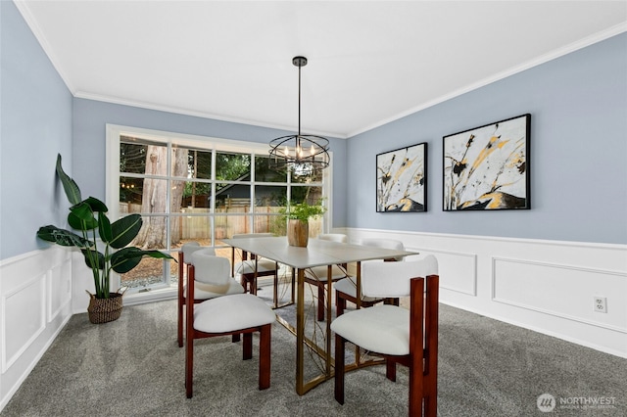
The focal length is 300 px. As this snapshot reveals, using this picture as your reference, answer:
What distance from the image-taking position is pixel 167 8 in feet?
6.83

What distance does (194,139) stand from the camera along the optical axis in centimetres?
412

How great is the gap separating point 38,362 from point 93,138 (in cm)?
240

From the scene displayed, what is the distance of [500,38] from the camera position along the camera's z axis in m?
2.45

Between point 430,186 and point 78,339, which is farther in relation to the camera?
point 430,186

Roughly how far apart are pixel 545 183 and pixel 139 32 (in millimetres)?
3638

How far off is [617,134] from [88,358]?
4367mm

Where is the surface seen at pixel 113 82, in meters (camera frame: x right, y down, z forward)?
(-2.12, -1.33, 3.23)

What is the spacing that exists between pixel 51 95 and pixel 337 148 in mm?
3789

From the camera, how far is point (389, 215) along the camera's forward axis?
445cm

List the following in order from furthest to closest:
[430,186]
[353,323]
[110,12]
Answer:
[430,186] > [110,12] > [353,323]

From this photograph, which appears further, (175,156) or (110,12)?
(175,156)

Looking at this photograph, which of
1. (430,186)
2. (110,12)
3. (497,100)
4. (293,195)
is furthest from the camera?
(293,195)

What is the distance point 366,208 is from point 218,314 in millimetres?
3469

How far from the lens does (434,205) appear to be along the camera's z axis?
3.79m

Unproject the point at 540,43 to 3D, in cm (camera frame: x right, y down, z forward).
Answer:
(188, -137, 253)

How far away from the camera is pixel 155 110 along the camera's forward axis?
153 inches

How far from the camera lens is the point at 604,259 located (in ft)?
7.89

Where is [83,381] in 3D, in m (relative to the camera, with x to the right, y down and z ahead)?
(-1.50, 1.13, 1.99)

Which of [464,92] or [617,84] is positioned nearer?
[617,84]

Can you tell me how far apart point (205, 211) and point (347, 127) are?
256 cm

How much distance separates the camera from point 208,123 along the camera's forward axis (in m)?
4.24

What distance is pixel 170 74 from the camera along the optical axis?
10.0 ft
